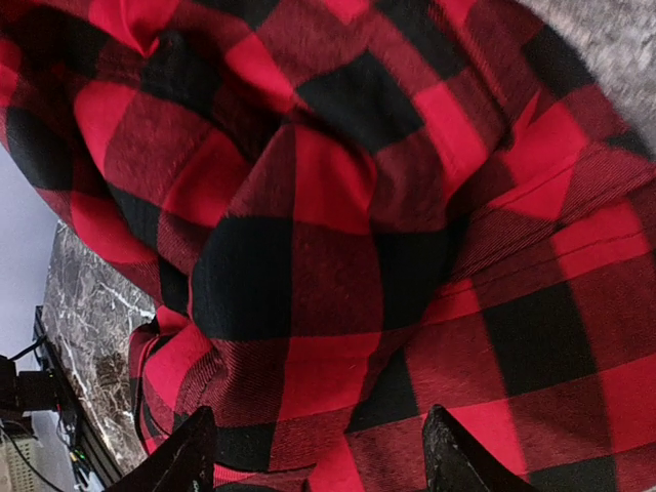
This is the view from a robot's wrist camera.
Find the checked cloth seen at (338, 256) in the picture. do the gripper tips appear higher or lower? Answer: The gripper tips are lower in the picture.
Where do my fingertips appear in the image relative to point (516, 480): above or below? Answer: In the image, the fingertips are above point (516, 480).
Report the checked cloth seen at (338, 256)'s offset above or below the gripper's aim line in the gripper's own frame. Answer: Shift 31 mm up.
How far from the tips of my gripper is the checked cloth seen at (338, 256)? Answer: Looks like 57 mm.
